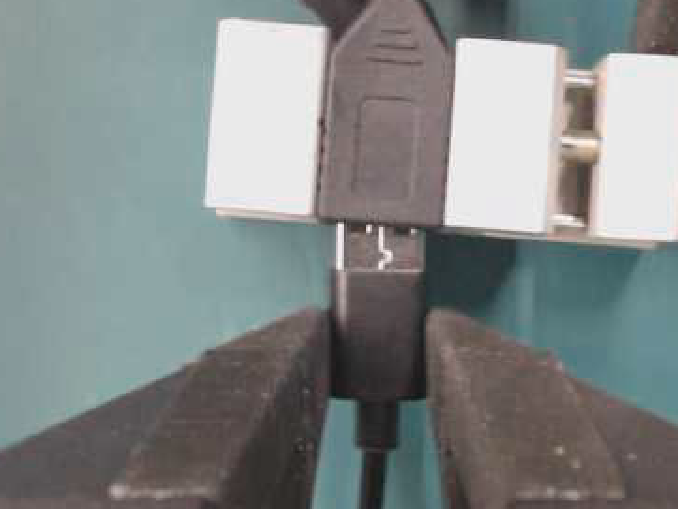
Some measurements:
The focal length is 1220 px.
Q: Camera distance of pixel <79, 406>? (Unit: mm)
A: 177
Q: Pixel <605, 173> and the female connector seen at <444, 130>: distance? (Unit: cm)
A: 2.1
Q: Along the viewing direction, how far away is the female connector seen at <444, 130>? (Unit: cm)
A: 15.3
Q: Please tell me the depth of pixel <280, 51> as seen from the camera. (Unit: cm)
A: 15.7
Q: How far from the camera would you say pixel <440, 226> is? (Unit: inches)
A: 6.4
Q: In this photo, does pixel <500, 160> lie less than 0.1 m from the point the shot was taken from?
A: nope
